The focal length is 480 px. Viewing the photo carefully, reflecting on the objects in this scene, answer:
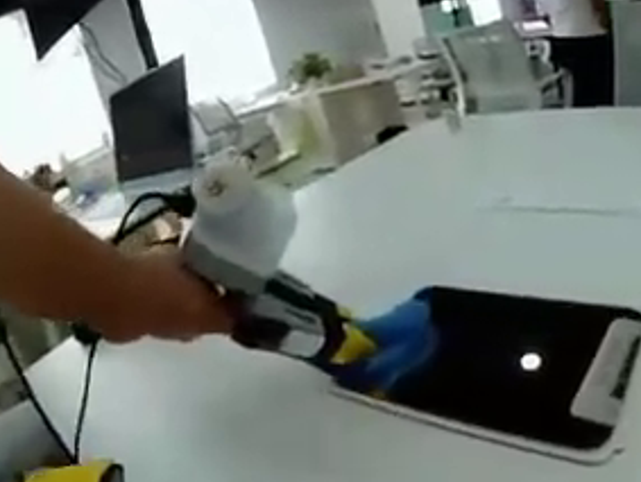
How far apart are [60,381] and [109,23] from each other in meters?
4.329

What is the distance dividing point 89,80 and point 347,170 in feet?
12.430

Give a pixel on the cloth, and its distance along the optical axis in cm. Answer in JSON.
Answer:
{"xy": [397, 340], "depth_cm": 39.0}

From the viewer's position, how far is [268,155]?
454.8 cm

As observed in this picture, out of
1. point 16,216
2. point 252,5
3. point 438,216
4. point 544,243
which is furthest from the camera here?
point 252,5

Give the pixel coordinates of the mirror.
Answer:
[513,365]

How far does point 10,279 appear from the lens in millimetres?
228

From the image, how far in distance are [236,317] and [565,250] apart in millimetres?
352

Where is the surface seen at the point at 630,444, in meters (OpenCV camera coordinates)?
(0.189, 0.127, 0.230)

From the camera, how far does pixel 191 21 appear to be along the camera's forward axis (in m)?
4.534

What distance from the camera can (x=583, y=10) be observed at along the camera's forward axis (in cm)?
180.5

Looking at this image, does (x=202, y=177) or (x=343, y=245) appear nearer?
(x=202, y=177)

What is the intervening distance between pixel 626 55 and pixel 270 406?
1.165 metres

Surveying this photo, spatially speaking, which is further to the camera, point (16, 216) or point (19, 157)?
point (19, 157)

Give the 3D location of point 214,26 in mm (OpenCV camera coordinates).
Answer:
(-1197, -2324, 4723)

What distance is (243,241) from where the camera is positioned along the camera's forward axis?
0.302 m

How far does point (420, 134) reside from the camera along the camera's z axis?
1.195m

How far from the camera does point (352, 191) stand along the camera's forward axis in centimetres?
89.1

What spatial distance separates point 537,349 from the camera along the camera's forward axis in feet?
1.111
